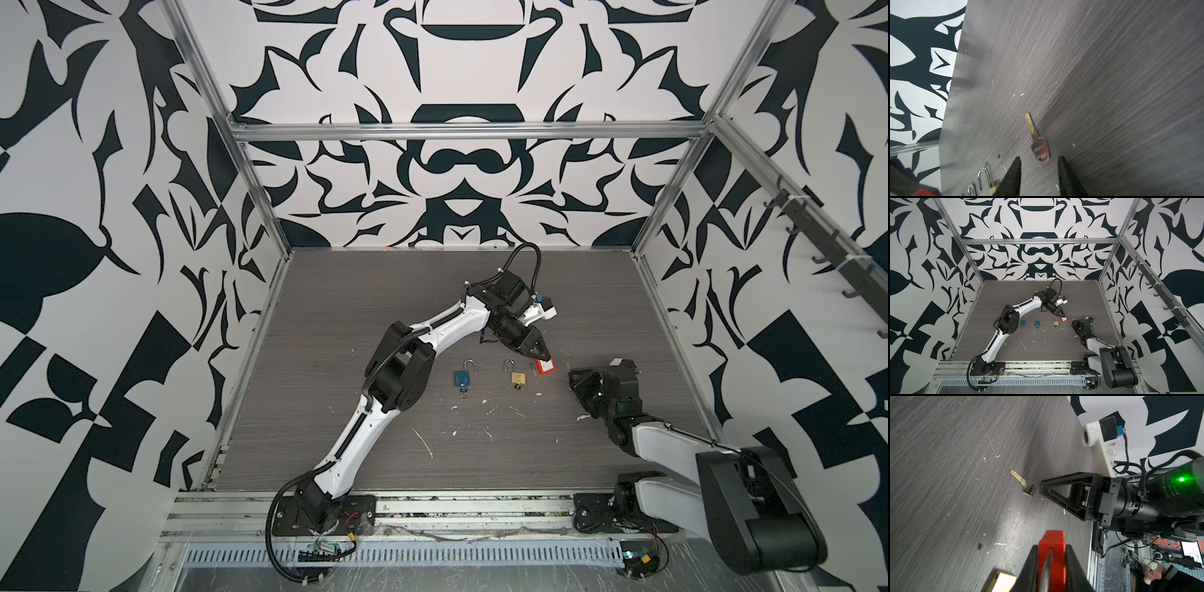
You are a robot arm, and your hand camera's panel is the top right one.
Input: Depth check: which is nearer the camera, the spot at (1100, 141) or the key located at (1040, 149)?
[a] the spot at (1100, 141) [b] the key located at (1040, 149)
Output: [a]
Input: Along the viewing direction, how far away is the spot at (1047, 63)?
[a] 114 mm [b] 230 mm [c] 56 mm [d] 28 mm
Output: [a]
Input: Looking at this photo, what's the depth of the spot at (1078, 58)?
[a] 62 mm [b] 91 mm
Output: [b]
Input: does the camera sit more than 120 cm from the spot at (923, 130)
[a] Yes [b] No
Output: [b]
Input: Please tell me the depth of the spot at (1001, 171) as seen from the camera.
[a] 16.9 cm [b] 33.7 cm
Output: [a]
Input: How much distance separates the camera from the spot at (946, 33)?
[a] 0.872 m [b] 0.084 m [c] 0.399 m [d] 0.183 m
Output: [c]
